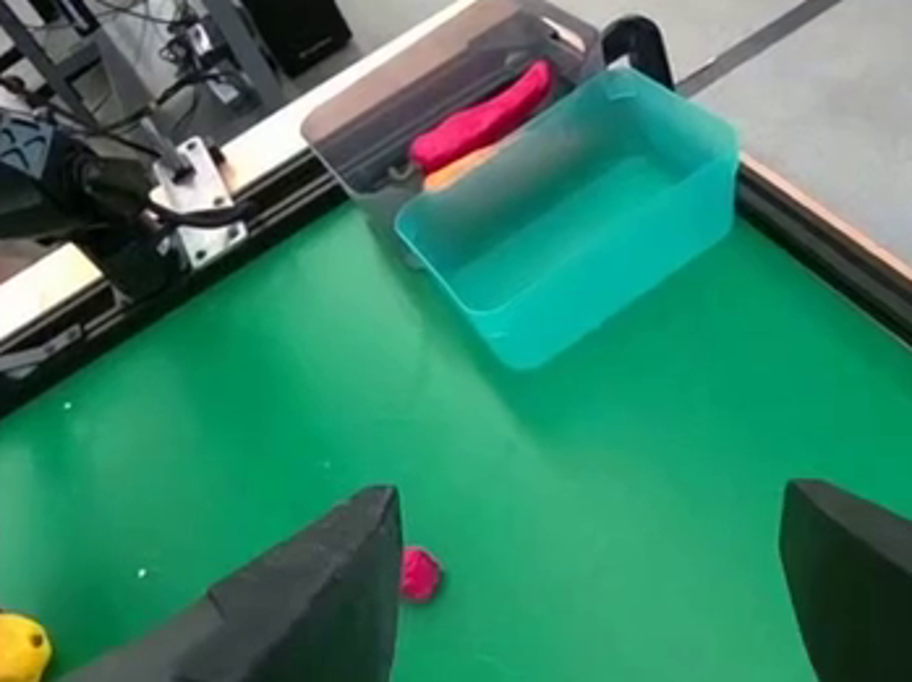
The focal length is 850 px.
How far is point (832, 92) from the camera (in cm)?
188.6
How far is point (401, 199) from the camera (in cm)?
56.9
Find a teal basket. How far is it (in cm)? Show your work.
Pixel: (594, 205)
Opposite edges: (452, 299), (715, 118)
Span in the image = √((715 − 452)² + (299 − 118)²) = 319 px
Physical span ≈ 20.1 cm
Depth = focal length × physical span / span in the image = 850 × 20.1 / 319 = 53.6 cm
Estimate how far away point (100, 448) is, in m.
0.611
